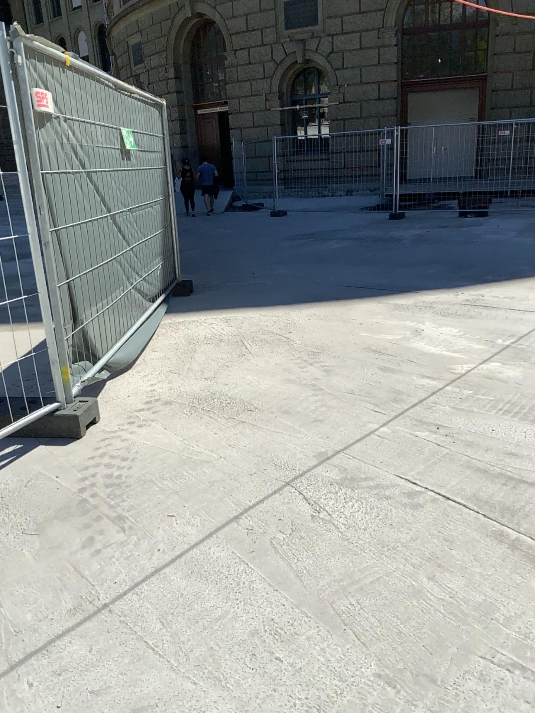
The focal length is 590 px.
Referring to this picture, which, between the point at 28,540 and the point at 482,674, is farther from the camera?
the point at 28,540

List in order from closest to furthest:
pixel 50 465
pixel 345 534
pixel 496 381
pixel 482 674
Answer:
pixel 482 674 < pixel 345 534 < pixel 50 465 < pixel 496 381

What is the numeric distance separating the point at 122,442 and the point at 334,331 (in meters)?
2.31

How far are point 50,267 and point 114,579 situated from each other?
6.00ft

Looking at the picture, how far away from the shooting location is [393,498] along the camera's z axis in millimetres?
2494

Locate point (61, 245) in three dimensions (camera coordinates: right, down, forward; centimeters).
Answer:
(-115, -61, 329)

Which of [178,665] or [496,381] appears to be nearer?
[178,665]

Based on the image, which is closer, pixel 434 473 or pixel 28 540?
pixel 28 540

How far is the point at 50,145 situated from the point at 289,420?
1963 mm

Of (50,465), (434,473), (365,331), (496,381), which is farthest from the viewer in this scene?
(365,331)

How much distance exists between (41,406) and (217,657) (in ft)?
7.16

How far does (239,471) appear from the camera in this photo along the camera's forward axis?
2.77 m

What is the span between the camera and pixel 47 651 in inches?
71.0

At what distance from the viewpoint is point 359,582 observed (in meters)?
2.02

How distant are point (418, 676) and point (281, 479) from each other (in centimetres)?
114

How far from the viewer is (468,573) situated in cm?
204

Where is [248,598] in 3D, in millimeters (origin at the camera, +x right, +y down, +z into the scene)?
(-68, 813, 1972)

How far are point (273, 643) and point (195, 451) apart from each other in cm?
130

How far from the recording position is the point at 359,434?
3098 mm

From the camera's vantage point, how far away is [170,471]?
2783 mm

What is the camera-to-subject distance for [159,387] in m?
3.80

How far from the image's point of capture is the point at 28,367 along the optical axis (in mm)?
4094

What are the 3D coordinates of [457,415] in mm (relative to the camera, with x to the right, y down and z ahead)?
(1044, 336, 3287)
